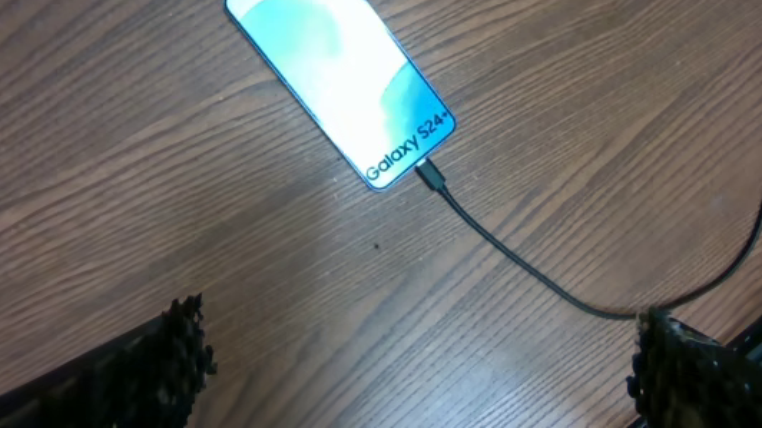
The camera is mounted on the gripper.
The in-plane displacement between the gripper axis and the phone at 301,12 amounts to 3.1in to the left and 1.3in up.
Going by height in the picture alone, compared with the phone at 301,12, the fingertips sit lower.
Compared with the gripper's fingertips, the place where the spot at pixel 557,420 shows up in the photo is lower.
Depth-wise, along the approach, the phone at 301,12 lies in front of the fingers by 9.5in.
